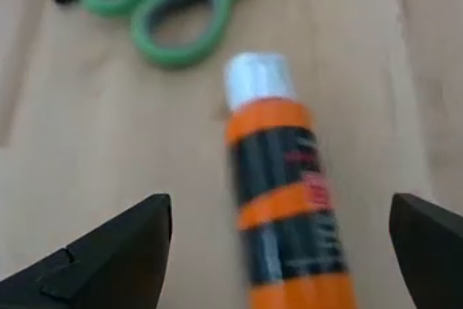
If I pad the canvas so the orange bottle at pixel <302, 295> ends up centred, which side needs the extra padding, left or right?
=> right
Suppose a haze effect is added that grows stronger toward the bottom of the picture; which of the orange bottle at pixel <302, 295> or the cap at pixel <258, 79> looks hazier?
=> the orange bottle
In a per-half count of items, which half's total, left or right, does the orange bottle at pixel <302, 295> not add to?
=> left
